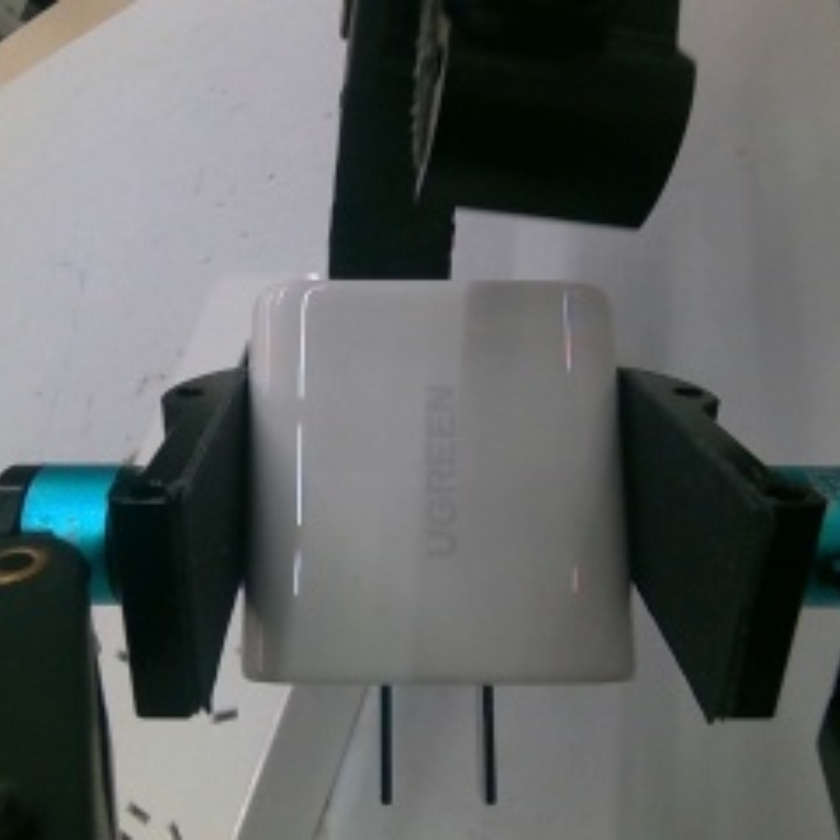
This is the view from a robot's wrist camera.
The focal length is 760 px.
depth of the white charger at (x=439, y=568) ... 80 mm
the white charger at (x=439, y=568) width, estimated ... 40 mm
